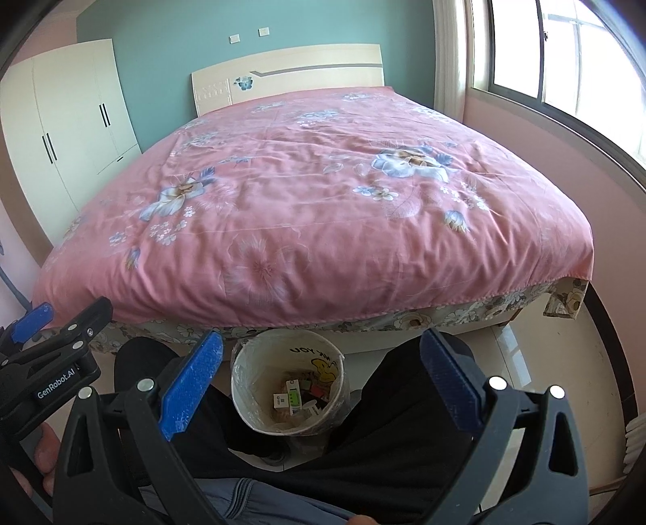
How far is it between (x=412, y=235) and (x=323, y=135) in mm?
537

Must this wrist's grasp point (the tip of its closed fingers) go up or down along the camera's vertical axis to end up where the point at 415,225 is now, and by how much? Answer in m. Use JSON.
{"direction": "up", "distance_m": 0.101}

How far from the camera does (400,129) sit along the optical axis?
761 millimetres

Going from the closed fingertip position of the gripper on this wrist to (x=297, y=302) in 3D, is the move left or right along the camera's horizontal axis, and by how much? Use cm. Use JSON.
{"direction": "left", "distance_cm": 3.8}

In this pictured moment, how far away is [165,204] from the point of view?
1.713ft

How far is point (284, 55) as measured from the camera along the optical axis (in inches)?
62.34

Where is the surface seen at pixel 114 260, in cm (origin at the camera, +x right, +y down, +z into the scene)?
(-43.7, -1.0, 39.2)

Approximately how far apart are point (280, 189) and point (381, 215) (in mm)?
222

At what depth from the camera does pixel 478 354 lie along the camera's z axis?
734 mm

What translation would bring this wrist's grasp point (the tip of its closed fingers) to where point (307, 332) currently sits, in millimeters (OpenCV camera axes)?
(-30, 113, 407)

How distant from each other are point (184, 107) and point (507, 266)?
9.084 feet

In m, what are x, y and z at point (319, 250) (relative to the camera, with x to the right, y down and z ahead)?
(-0.001, -0.021, 0.373)

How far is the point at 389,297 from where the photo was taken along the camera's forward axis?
394mm

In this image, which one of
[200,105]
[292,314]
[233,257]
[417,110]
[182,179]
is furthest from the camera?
[200,105]

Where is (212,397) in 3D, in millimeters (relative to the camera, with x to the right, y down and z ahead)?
(-230, 283, 437)

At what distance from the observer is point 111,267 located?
0.380m

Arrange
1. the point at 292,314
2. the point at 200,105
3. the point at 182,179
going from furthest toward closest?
the point at 200,105, the point at 182,179, the point at 292,314

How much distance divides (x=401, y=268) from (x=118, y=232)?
26.06 inches

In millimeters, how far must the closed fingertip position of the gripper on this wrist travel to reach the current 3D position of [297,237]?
265

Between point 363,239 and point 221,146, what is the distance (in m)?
0.722

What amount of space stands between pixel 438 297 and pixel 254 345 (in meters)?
0.407

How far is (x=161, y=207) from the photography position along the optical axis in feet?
1.702

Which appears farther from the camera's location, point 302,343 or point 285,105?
point 285,105

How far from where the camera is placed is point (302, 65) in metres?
1.668

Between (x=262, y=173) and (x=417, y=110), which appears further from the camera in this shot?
(x=417, y=110)

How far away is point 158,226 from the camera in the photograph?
0.447 m

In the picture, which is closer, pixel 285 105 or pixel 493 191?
pixel 493 191
